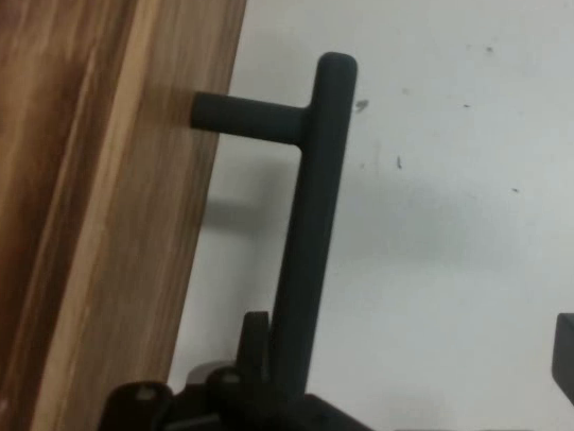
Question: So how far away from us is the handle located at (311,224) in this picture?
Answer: 8.7 in.

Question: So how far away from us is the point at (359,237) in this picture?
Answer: 11.3 in.

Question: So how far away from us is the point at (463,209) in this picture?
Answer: 11.4 in.

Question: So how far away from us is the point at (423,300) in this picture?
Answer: 11.0 in.

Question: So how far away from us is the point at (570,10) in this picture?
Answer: 12.1 in.

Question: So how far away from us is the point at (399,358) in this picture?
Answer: 10.8 in.

